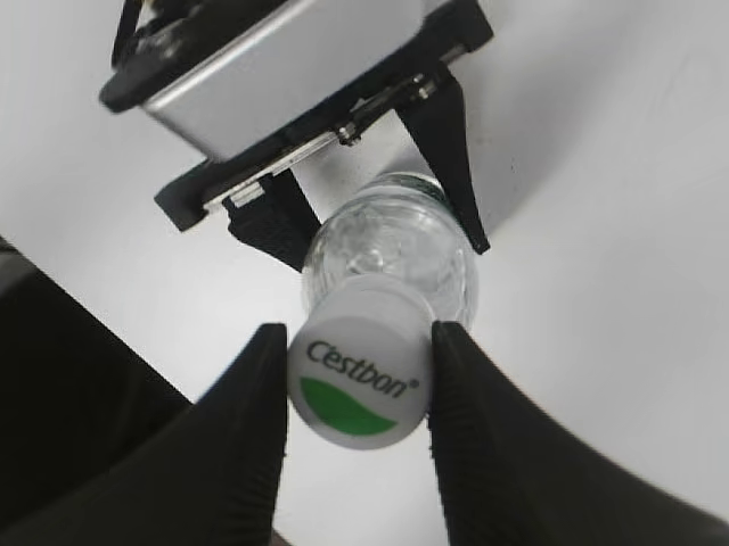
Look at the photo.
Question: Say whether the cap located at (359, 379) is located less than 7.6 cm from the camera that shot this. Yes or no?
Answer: No.

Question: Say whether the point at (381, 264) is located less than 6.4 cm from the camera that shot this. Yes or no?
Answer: No.

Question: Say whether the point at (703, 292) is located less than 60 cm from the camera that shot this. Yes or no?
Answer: Yes.

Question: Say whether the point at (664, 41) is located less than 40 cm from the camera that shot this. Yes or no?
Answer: Yes.

